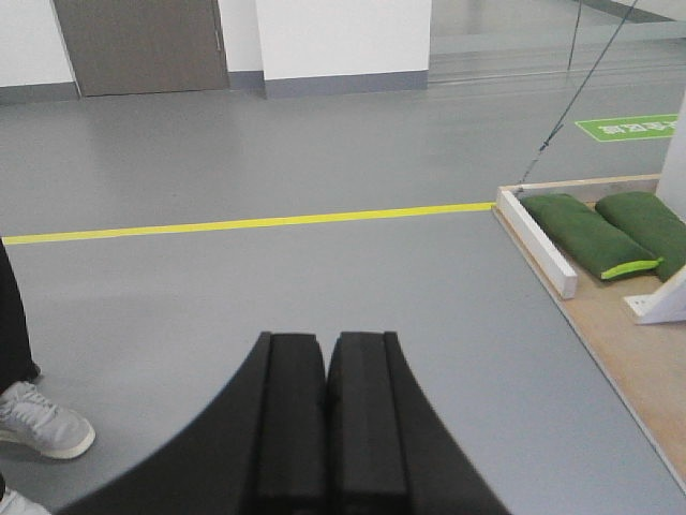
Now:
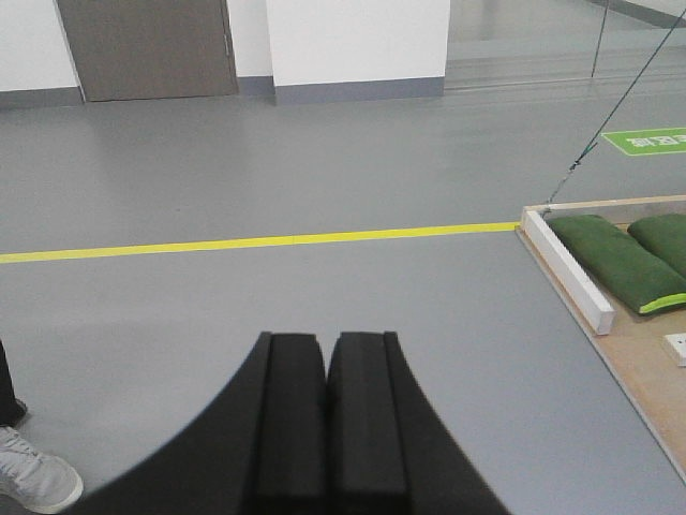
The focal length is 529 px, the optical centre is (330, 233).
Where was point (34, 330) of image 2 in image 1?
[43, 304]
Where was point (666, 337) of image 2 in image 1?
[624, 299]
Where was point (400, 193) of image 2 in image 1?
[385, 178]
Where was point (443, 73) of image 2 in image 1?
[426, 67]
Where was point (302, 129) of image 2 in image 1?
[292, 120]
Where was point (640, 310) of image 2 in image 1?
[602, 276]
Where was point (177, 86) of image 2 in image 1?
[170, 81]
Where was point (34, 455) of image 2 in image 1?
[50, 406]
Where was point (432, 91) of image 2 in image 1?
[416, 84]
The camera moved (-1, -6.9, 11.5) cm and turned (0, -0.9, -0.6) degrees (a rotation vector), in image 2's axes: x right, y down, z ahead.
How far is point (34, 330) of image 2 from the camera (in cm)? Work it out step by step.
Match in image 1: (43, 304)
Lens distortion: small
With the camera's turn undone = (43, 304) rotated by (0, 0.9, 0.6) degrees = (53, 300)
Parallax in y = 300 - 330 = -30 px
Pixels from centre = 300 - 233 = 67 px
Depth = (focal length · move down - pixels from centre · move ahead) / parallax = (529 · (-6.9) - 67 · 11.5) / (-30) = (-3650.1 - 770.5) / (-30) = -4420.6 / (-30) = 147.4 cm
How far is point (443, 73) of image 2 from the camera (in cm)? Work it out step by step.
Match in image 1: (426, 67)
Lens distortion: small
With the camera's turn undone = (426, 67) rotated by (0, 0.9, 0.6) degrees = (436, 68)
Parallax in x = 436 - 443 = -7 px, too small to triangulate
Depth ≈ 291.9 cm
